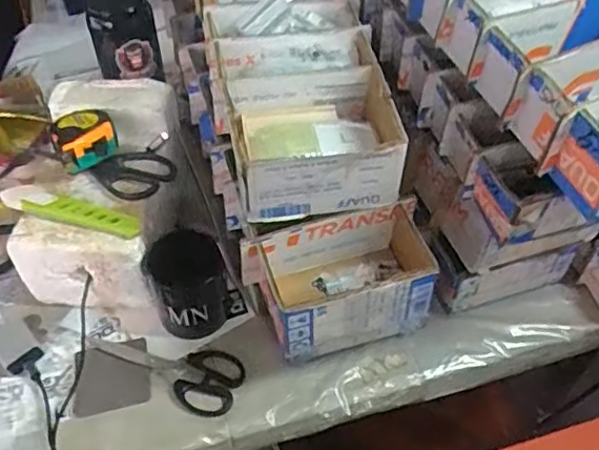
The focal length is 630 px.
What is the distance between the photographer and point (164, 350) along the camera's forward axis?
70.0cm

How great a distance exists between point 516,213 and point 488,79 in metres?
0.134

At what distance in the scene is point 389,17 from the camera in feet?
2.410

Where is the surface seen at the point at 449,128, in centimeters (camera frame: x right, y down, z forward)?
(15.0, -9.6, 62.6)

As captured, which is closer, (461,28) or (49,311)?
(461,28)

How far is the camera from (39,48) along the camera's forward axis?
1108mm

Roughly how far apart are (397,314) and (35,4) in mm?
1063

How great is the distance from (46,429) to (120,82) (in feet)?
1.332

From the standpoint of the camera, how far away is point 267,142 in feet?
2.087

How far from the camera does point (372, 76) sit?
650mm

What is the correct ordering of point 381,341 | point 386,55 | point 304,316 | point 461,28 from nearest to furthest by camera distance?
point 304,316 → point 461,28 → point 381,341 → point 386,55

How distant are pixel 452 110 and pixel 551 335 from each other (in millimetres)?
293

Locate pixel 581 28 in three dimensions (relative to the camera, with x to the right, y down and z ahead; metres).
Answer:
(0.269, -0.187, 0.596)

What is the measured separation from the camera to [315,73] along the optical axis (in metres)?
0.667

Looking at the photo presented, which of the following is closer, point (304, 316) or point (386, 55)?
point (304, 316)

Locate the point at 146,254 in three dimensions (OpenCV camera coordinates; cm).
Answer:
(-16.3, 3.2, 66.7)

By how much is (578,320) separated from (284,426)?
1.182 ft

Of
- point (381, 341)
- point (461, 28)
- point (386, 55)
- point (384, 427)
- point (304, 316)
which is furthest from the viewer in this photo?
point (384, 427)

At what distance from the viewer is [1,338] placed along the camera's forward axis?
69.7cm

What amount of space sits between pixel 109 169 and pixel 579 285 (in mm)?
567

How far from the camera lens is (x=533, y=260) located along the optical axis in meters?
0.695

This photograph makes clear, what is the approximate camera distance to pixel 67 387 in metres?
0.664

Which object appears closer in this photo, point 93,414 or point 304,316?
point 304,316
